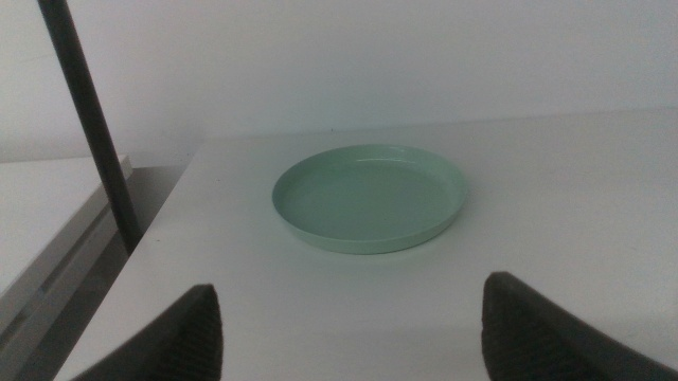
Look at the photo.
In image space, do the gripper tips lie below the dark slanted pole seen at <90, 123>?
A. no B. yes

B. yes

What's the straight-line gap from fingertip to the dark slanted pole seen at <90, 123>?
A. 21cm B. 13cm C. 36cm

C. 36cm

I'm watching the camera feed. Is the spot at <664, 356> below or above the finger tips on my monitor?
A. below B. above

A. below

